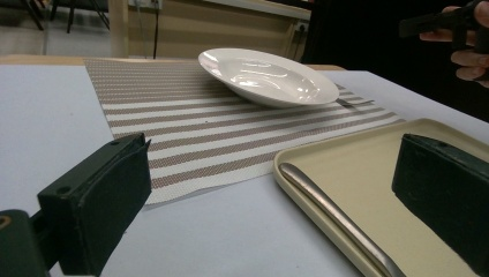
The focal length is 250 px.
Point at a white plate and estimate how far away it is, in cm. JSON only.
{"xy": [270, 80], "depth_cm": 42.7}
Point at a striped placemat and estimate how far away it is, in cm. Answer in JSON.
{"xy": [218, 135], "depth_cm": 26.3}
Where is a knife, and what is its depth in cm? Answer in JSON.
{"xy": [292, 173], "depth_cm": 21.8}
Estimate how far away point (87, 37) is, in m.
2.59
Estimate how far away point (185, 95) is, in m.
0.33
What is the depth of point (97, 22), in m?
3.16
